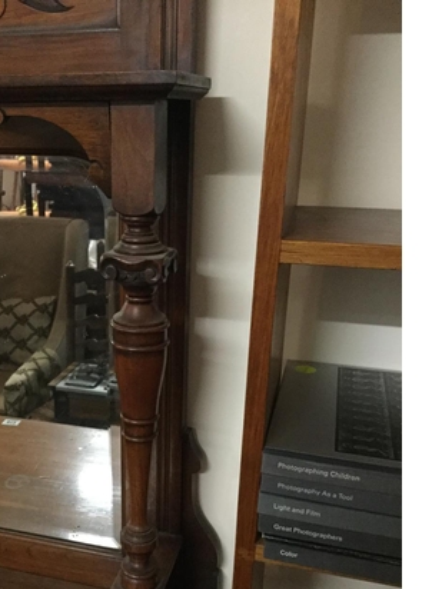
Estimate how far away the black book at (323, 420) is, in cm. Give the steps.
Edges: (268, 427), (401, 427)
Actual span ~ 15.5 cm
Span in pixels = 401 - 268 = 133 px
Focal length ~ 680 px
Distance = focal length * actual span / span in pixels = 680 * 15.5 / 133 = 79.2 cm
